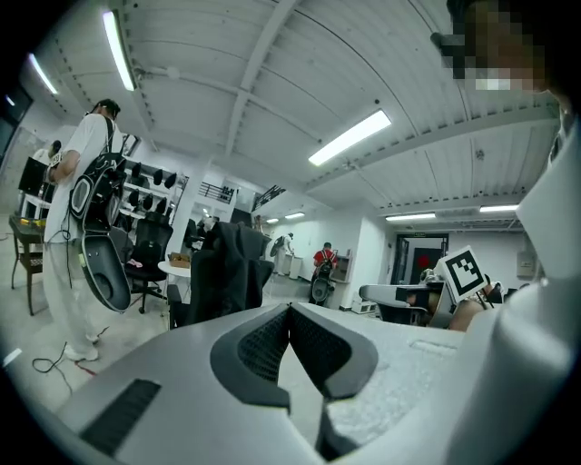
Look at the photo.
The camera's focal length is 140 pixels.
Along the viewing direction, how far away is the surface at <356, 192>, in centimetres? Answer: 321.8
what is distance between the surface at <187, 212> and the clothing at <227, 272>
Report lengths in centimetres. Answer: 248.0
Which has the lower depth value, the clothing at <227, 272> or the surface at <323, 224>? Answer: clothing at <227, 272>
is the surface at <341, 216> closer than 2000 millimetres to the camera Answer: Nope.
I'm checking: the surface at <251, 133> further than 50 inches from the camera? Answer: Yep.
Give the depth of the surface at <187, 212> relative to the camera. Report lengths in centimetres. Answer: 229.5
